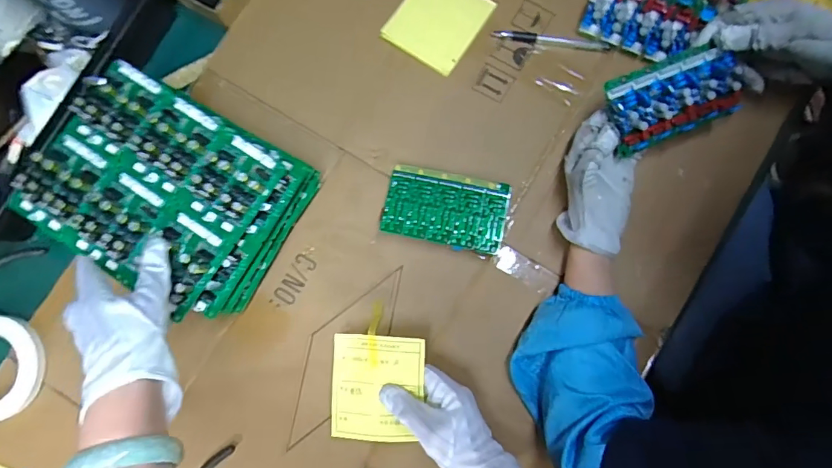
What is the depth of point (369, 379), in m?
0.468
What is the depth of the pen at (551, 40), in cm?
54.4
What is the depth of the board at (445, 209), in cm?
51.6
